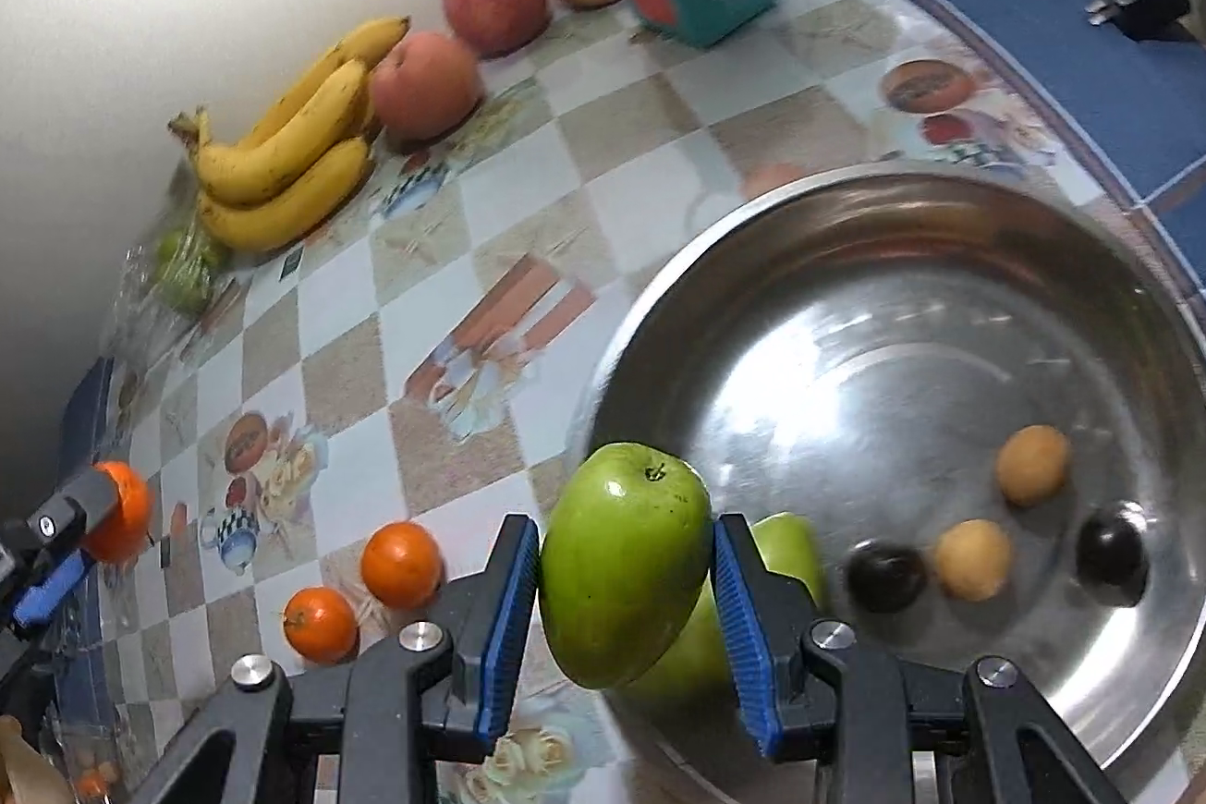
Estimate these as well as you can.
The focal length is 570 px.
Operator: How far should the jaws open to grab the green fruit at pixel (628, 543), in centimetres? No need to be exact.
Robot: 3 cm
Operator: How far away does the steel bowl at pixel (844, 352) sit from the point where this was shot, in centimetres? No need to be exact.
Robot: 20 cm
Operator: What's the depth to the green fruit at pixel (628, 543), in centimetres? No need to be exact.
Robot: 10 cm
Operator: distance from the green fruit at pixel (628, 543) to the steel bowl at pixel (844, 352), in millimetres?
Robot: 134 mm
